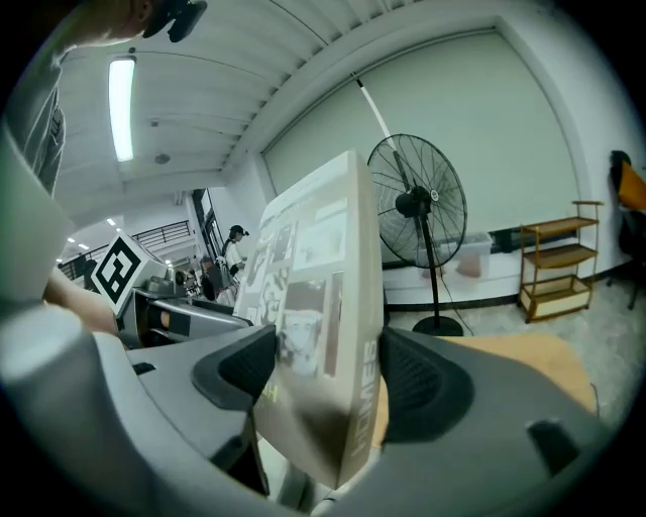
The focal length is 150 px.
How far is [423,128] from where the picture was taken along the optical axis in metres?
0.93

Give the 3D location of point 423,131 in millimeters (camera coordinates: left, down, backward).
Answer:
(-843, -1044, -942)

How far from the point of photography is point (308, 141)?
1.56 meters

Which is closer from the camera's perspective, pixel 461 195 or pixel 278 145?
pixel 461 195

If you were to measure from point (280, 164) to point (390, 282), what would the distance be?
2.05 m

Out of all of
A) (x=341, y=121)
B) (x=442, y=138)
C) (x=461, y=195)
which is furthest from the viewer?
(x=341, y=121)

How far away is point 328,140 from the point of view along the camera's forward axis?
4.706ft

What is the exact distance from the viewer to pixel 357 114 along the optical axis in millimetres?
1167

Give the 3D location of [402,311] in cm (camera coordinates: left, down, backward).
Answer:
(-78.0, 56.6, -137.2)

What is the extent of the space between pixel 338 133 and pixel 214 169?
244.6cm

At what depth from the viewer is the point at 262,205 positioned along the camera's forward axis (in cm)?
208.5

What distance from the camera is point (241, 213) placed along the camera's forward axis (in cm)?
249.8

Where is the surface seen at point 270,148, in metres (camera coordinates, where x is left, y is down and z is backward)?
(0.796, -1.565, -1.920)

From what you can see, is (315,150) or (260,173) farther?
(260,173)

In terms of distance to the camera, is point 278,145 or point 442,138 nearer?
point 442,138

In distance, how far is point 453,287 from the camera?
3.329 feet

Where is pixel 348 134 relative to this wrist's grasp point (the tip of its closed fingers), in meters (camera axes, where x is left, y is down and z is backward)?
(-0.258, -1.267, -1.193)

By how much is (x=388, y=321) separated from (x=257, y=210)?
2.26 metres

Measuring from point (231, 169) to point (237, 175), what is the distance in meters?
0.22

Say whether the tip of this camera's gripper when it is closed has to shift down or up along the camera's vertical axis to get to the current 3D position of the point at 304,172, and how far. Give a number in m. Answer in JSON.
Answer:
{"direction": "up", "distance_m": 1.076}

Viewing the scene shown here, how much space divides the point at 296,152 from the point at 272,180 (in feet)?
1.97

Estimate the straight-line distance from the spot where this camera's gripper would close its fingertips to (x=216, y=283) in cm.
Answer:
318.5

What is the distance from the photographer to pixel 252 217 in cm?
233.1

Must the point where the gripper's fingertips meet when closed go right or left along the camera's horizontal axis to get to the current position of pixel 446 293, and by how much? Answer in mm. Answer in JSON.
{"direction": "right", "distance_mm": 1054}

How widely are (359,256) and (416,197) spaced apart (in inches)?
33.67

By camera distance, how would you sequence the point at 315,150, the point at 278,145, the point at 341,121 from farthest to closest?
the point at 278,145 > the point at 315,150 > the point at 341,121

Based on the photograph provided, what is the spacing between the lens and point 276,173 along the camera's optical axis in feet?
6.60
